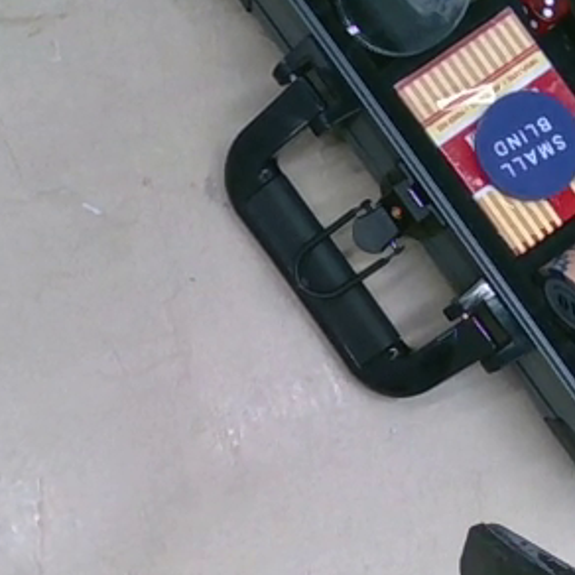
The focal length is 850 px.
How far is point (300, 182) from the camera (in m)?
0.387
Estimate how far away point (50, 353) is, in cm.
37.6
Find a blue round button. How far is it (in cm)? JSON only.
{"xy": [526, 140], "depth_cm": 36.6}
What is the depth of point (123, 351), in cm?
37.9
